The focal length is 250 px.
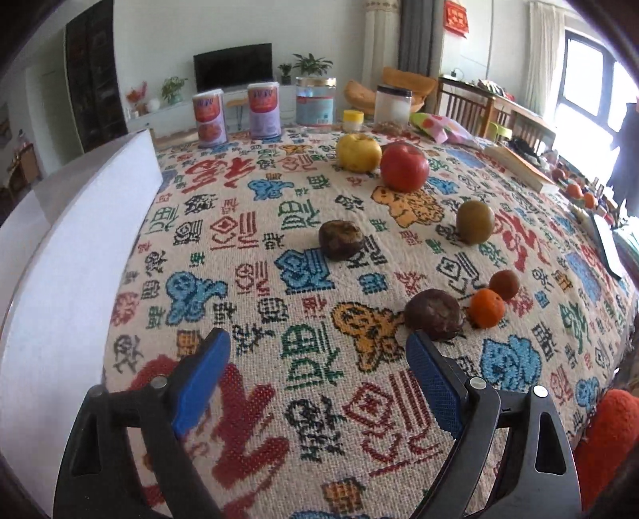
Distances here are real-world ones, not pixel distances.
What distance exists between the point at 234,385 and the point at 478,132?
7.527 feet

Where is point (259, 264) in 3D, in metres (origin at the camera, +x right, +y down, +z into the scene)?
(-0.050, 0.000, 0.213)

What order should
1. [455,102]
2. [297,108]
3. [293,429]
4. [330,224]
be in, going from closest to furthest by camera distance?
[293,429] → [330,224] → [297,108] → [455,102]

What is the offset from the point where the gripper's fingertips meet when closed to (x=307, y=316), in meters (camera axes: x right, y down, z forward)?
(-0.006, 0.004, 0.048)

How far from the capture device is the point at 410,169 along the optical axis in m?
0.274

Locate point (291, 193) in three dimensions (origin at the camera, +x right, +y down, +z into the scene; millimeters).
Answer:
(-30, -87, 296)

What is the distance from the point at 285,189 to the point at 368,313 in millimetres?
195

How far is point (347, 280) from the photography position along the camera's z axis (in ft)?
0.664

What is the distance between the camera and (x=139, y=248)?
0.746ft

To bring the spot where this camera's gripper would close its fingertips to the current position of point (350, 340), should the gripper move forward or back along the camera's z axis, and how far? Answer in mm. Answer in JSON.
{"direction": "forward", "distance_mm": 35}

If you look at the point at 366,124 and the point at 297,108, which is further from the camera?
the point at 366,124

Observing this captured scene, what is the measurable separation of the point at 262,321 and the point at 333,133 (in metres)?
0.454

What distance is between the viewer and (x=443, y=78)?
160.6 cm

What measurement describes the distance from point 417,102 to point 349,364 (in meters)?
2.086

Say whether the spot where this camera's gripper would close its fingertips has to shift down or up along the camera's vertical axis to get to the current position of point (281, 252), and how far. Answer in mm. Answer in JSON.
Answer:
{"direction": "up", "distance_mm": 45}

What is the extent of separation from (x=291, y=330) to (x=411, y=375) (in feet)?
0.295

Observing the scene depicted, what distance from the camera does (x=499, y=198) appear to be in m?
0.316

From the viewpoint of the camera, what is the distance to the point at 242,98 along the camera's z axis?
6.817 feet

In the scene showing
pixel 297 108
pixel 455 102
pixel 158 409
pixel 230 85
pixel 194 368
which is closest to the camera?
pixel 158 409

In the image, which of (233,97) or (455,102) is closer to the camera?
(455,102)

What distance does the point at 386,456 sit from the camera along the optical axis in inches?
4.29

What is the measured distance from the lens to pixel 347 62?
6.949 ft

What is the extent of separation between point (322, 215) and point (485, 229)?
0.180m

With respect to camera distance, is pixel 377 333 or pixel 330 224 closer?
pixel 377 333

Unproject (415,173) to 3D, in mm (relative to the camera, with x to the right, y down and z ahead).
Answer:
(123, -113, 275)

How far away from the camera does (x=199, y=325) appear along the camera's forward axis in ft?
0.555

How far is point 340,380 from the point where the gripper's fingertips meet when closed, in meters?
0.045
